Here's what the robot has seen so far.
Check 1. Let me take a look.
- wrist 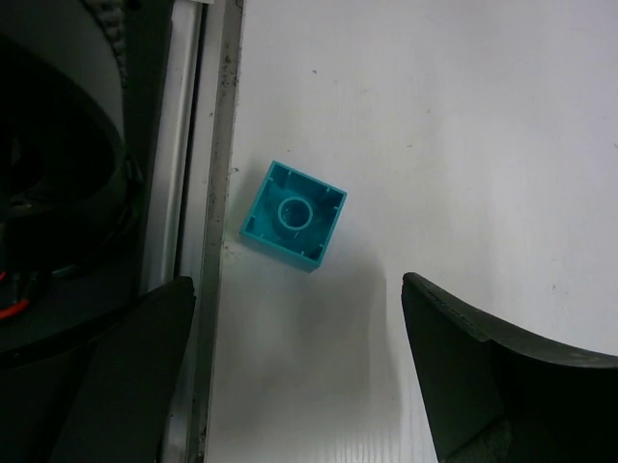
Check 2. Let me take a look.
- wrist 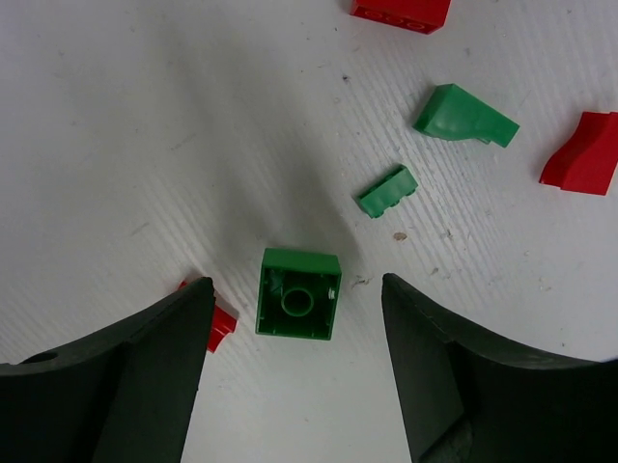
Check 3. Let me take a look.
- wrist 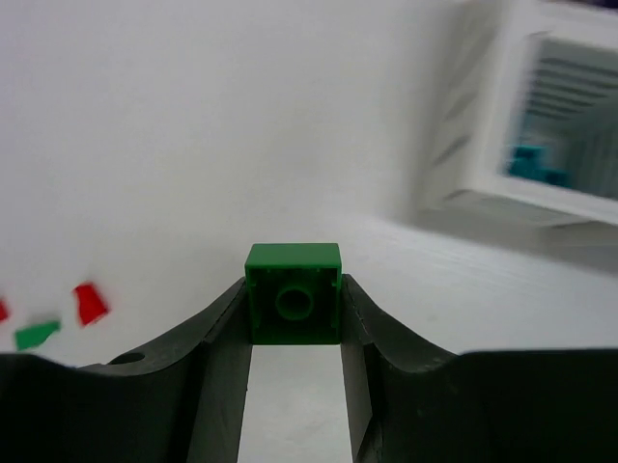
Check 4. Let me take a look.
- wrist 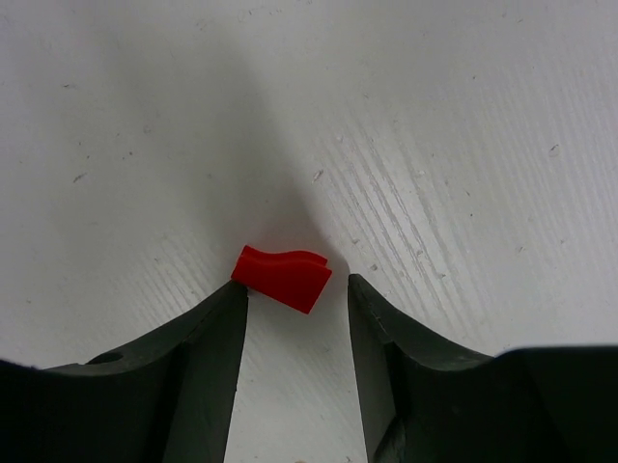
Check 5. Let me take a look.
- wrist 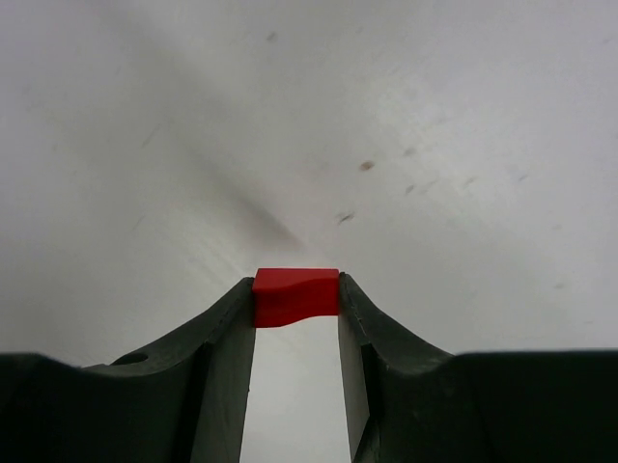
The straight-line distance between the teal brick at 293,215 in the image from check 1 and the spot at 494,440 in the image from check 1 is 10.2 cm.
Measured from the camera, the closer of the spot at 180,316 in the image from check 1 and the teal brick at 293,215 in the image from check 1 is the spot at 180,316 in the image from check 1.
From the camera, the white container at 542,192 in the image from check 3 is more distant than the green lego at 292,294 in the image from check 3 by 4.6 cm.
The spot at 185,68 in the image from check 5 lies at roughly 16.6 cm from the camera.
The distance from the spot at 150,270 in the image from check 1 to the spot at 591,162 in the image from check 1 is 23.0 cm.
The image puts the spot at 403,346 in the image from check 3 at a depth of 7.9 cm.
